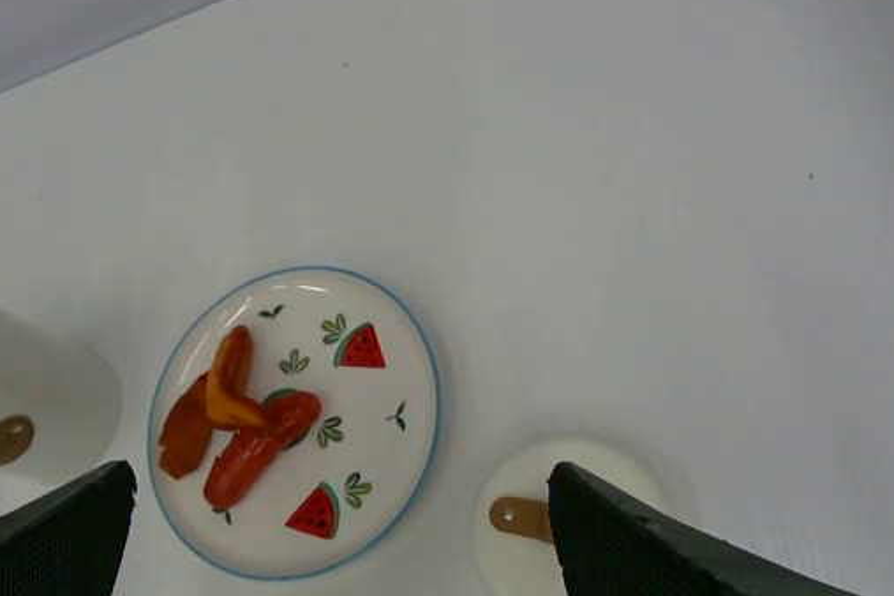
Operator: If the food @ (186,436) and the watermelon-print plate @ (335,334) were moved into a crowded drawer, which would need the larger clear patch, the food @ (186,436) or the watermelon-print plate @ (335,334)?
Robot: the watermelon-print plate
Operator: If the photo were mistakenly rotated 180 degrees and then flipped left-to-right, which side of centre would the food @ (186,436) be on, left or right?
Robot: left
